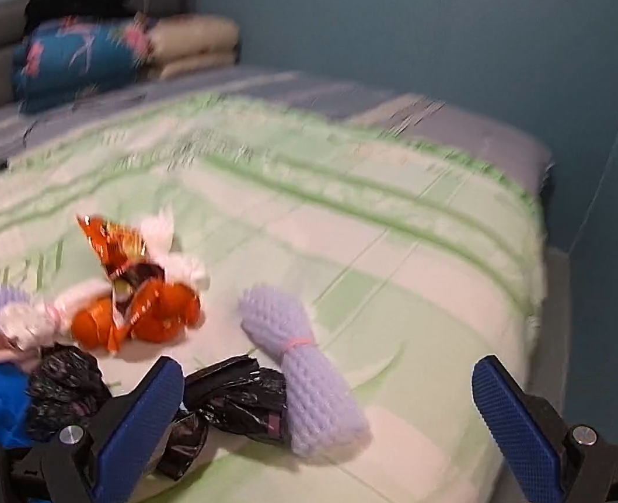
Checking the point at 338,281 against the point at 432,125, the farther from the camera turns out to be the point at 432,125.
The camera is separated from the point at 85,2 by 1.090 m.
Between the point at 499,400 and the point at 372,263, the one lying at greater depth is the point at 372,263.
